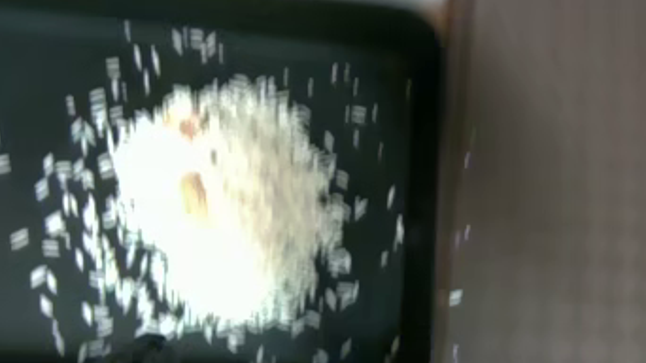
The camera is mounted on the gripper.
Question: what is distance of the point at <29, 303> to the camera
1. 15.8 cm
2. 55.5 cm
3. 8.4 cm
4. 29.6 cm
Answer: 4

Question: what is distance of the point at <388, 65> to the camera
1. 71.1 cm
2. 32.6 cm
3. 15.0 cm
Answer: 2

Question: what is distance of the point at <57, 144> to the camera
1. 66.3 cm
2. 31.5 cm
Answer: 2

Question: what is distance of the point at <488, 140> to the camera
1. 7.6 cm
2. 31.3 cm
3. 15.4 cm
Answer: 2

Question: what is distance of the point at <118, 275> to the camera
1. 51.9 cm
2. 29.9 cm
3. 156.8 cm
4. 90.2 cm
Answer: 2

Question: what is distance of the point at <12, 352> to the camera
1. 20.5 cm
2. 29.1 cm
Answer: 2

